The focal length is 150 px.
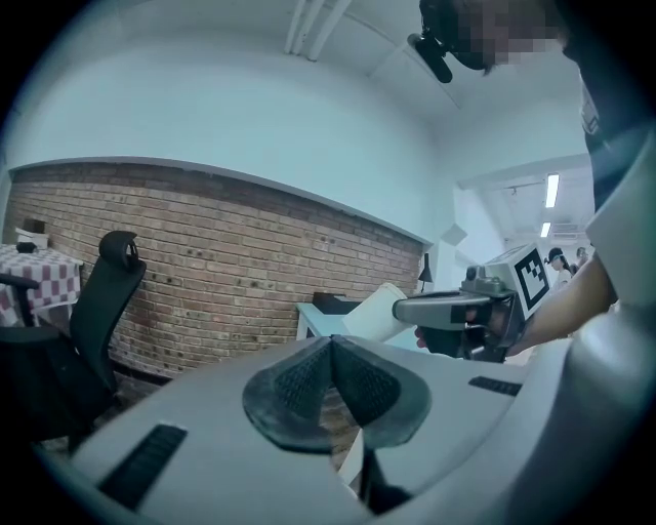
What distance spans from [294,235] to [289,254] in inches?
5.00

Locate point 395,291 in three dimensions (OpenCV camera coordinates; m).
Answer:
(0.081, 0.039, 0.182)

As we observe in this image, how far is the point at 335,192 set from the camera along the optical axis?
917 millimetres

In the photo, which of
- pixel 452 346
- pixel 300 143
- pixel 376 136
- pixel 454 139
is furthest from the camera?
pixel 454 139

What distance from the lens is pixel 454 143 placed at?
49.22 inches

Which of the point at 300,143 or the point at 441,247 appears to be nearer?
the point at 300,143

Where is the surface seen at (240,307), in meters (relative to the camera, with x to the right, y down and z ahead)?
(-0.528, 0.278, 0.824)

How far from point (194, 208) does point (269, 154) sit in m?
0.526

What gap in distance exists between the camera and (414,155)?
1272 mm

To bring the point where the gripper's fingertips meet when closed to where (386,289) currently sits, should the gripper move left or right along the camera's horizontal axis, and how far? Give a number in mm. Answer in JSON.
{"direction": "right", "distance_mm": 64}

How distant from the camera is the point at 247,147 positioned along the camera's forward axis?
2.236 feet

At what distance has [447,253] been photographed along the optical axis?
143.4 cm

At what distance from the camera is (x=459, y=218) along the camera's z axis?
1273mm

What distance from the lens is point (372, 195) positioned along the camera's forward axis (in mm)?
1039

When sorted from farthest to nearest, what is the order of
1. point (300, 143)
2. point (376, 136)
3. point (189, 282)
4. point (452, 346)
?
point (376, 136) > point (300, 143) > point (189, 282) > point (452, 346)

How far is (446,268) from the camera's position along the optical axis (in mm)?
1430

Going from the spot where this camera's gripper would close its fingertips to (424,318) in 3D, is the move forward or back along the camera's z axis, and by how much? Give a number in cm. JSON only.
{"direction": "forward", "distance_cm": 3.4}

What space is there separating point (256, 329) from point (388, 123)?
2007 mm

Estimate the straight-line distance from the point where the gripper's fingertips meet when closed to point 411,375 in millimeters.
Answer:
64

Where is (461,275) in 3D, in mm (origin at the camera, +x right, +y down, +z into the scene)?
(2163, 248, 2094)

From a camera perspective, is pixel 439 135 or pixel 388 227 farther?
pixel 439 135

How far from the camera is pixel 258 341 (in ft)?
2.853

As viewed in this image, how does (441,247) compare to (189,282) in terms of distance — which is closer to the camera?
(189,282)

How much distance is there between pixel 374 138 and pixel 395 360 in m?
1.466

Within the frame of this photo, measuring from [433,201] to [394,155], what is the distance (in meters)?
0.649

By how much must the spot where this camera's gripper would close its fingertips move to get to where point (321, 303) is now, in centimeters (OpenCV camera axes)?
(-5.8, 19.8, 78.1)

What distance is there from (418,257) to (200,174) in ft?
6.360
